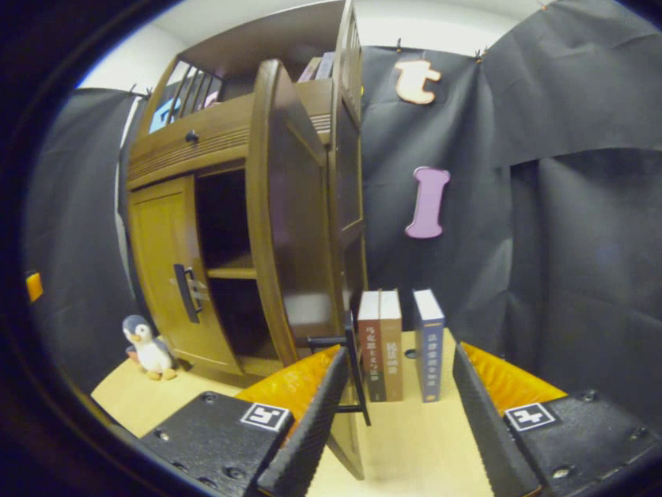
Of the two, pixel (197,152) and pixel (526,107), the one nearest the camera is pixel (197,152).
The camera sees pixel (523,90) at a depth of 50.3 centimeters.
The distance separating pixel (526,107) and pixel (197,152) is roughly 95.0 centimeters.
